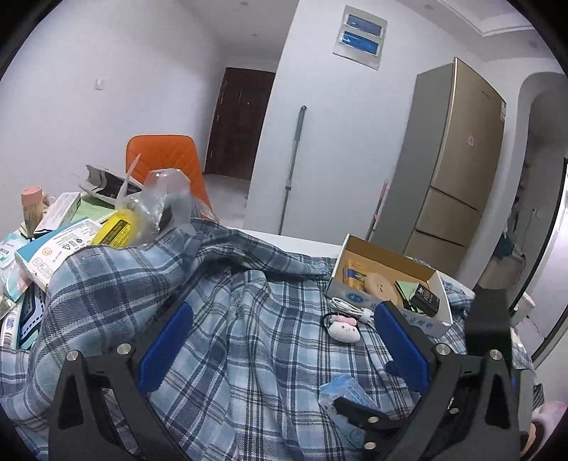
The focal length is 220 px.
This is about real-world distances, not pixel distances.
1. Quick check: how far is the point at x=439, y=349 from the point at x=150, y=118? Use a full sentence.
Taking depth into account, the point at x=439, y=349 and the point at x=150, y=118 are 2559 mm apart.
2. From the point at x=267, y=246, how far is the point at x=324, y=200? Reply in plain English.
Straight-line distance, the point at x=267, y=246 to the point at x=324, y=200: 1217 mm.
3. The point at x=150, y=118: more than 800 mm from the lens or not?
yes
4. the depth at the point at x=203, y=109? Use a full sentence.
The camera sees the point at x=203, y=109 at a depth of 2949 mm.
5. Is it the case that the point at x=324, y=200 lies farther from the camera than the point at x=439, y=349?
yes
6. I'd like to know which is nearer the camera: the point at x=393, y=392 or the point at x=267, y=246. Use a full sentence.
Out of the point at x=393, y=392 and the point at x=267, y=246, closest to the camera is the point at x=393, y=392.
